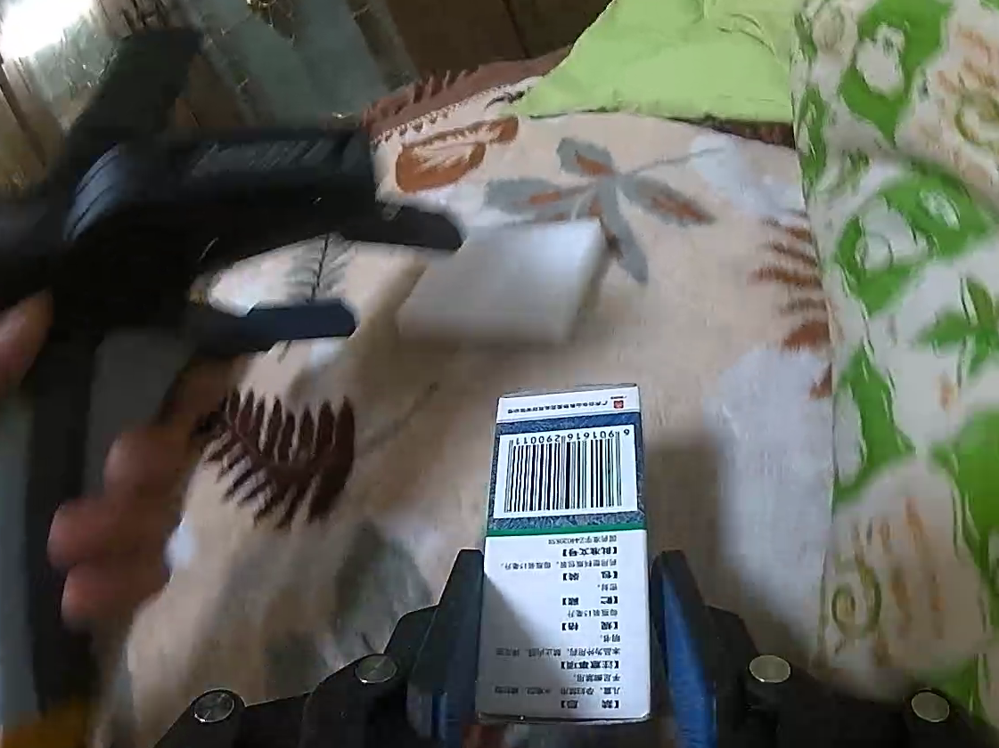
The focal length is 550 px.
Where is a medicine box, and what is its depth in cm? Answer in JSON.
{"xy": [567, 550], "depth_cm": 10.8}
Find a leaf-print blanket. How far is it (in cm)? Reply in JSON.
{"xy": [665, 283], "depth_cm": 20.9}
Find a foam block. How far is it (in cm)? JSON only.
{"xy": [504, 292], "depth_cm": 21.7}
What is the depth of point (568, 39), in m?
0.800
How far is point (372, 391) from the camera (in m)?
0.222
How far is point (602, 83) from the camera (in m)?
0.375
